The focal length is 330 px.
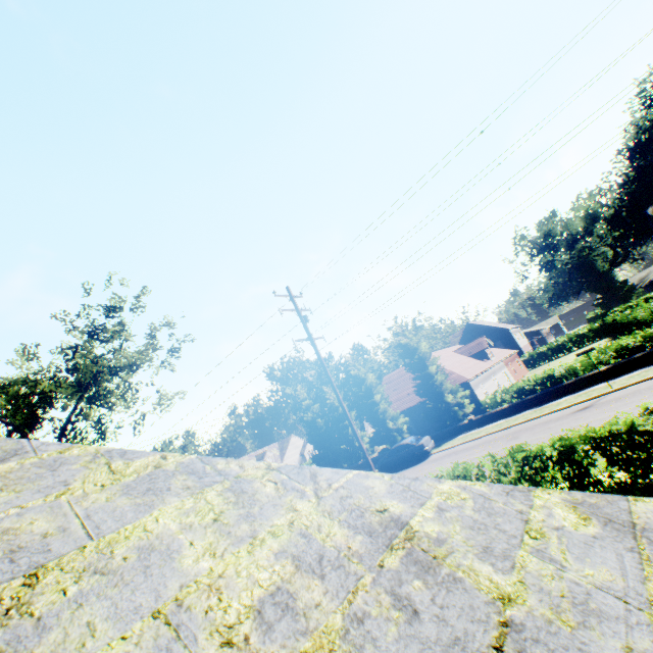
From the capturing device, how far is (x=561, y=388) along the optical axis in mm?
21984

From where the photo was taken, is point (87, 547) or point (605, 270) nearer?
point (87, 547)

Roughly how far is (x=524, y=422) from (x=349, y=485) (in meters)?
23.1

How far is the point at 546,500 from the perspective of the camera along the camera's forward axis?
149cm

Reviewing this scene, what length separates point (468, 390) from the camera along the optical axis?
27797 mm

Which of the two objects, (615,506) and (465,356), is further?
(465,356)

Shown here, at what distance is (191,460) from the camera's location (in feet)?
5.05

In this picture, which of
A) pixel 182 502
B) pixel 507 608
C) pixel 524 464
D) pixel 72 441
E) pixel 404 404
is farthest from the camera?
pixel 404 404

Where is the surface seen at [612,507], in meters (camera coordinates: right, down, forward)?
(1.30, 0.82, 1.48)

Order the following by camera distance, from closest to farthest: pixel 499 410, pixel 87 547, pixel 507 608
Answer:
pixel 507 608 < pixel 87 547 < pixel 499 410

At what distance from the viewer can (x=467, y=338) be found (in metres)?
58.9

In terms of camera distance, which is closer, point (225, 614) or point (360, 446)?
point (225, 614)

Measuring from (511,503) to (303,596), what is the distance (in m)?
1.02

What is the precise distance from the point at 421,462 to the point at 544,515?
24261 mm

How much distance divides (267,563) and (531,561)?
0.90 metres

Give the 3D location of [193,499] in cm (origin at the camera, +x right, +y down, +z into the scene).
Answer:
(-52, 68, 128)

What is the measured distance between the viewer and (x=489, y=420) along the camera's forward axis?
24859mm

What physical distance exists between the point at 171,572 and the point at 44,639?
28 cm

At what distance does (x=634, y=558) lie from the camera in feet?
3.89

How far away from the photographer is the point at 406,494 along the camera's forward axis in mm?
1438

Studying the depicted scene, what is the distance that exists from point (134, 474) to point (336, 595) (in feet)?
3.19

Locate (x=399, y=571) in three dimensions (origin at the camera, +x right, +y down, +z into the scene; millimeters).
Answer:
(232, 779, 1037)

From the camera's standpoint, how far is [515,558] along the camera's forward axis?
1135mm
